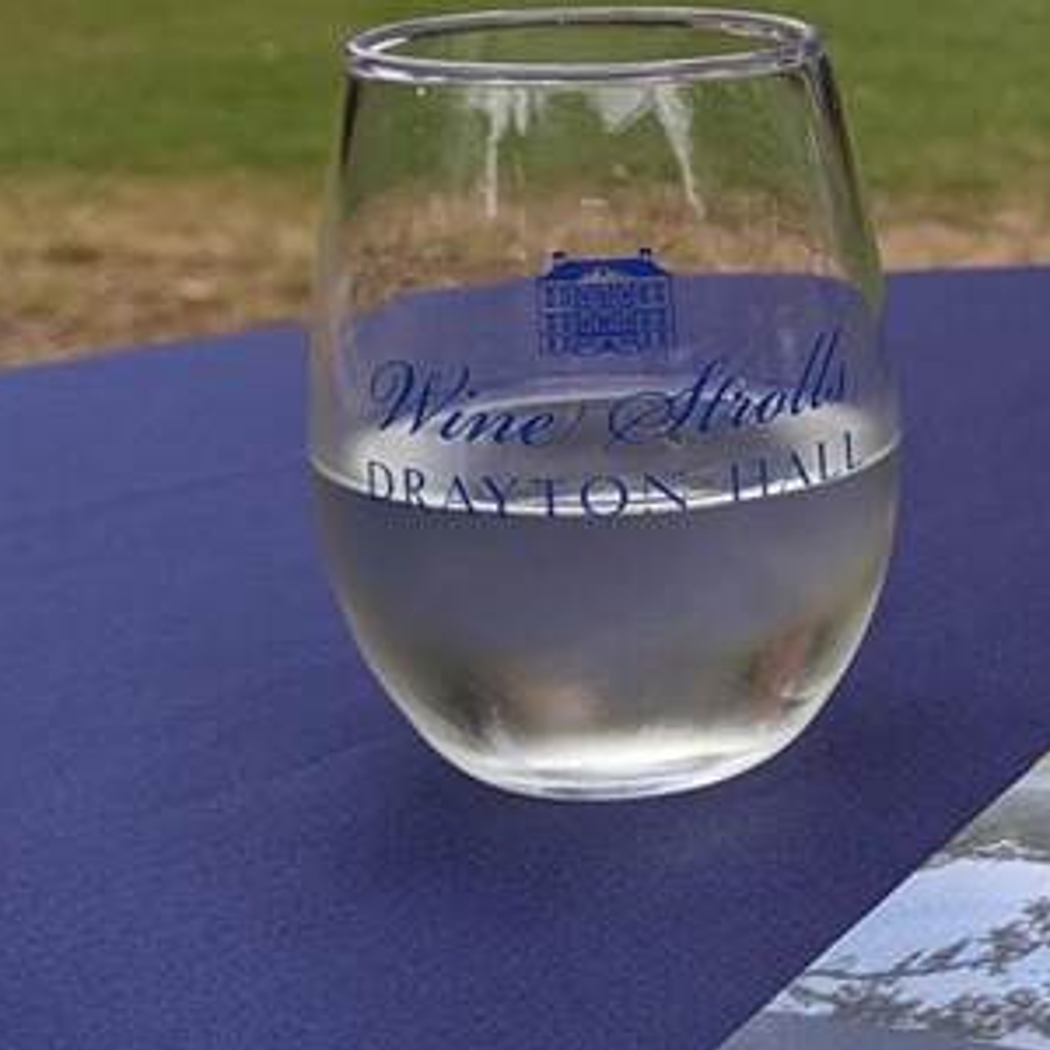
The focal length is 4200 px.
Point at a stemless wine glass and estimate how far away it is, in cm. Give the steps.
Location: (603, 393)
Endpoints: (582, 15), (624, 792)
Apparent size = sqrt((624 - 582)^2 + (792 - 15)^2) = 778 px
True size: about 10.1 cm
Depth = focal length * true size / apparent size = 4200 * 10.1 / 778 = 54.5 cm
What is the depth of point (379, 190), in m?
0.55
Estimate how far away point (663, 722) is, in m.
0.55
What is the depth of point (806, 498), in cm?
54.4
